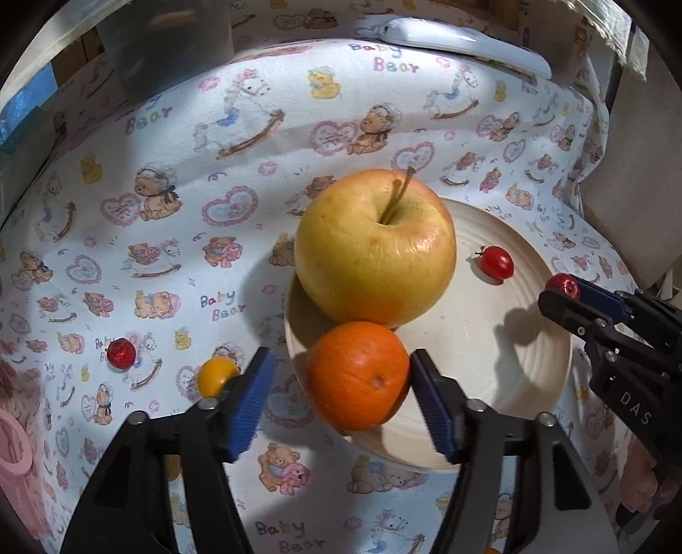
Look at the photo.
Query: In this photo, does pixel (492, 401) lie less than 30 centimetres from the point the shot was taken from?
A. Yes
B. No
Result: A
Query: From this vantage point, how far off is pixel (502, 240)?
A. 10.7 centimetres
B. 55.0 centimetres
C. 31.8 centimetres
D. 18.4 centimetres
Result: D
Query: Where along the depth axis is pixel (426, 367), counting from the camera?
A. 3.9 centimetres
B. 9.4 centimetres
C. 14.6 centimetres
D. 6.1 centimetres
Result: B
Query: Report the point-to-point distance between pixel (556, 295) and pixel (397, 264).
A. 39.4 centimetres
B. 20.3 centimetres
C. 10.4 centimetres
Result: C
Query: Say the depth of pixel (556, 295).
A. 22.0 centimetres
B. 11.4 centimetres
Result: B
Query: How far off is pixel (397, 264) from whoever took this picture?
A. 10.7 centimetres
B. 5.1 centimetres
Result: A
Query: Is pixel (422, 297) at less than 4.7 centimetres from the camera?
A. Yes
B. No
Result: B
Query: Tell me the distance from the viewpoint to pixel (268, 67).
A. 30.5 centimetres
B. 16.6 centimetres
C. 56.1 centimetres
D. 9.0 centimetres
Result: D
